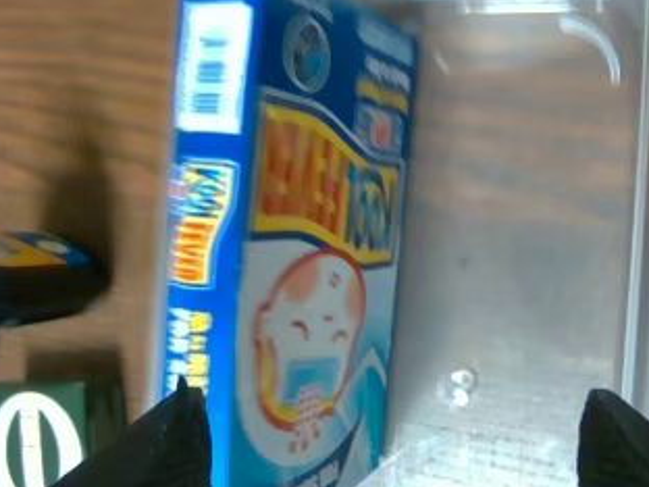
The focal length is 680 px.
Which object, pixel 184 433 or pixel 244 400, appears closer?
pixel 184 433

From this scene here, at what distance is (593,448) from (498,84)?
184 millimetres

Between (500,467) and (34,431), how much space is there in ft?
0.681

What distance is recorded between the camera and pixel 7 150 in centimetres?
36.2

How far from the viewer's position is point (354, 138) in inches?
8.68

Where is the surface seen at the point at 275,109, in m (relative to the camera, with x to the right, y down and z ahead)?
(-0.013, -0.036, 0.181)

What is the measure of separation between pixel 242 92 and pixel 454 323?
132 millimetres

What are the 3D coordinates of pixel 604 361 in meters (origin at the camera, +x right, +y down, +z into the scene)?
(0.100, 0.042, 0.236)

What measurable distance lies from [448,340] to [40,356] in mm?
212

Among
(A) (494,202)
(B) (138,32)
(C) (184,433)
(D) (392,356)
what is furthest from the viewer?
(B) (138,32)

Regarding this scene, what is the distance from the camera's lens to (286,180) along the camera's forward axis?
0.189 metres

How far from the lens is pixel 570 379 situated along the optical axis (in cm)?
24.1

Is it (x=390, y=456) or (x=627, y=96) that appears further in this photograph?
(x=390, y=456)

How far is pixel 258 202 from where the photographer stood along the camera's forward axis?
180 millimetres

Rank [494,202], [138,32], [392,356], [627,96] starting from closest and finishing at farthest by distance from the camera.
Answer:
[627,96] < [494,202] < [392,356] < [138,32]

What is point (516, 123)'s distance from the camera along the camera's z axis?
24.4 cm

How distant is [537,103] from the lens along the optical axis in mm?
241

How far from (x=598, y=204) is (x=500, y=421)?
0.089 meters

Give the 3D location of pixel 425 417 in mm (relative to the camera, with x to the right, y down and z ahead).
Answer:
(40, 68, 267)

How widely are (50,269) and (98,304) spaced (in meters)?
0.041

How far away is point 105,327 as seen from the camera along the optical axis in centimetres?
33.8

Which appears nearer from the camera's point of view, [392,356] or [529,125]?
[529,125]

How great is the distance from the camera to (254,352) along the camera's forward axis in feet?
0.607
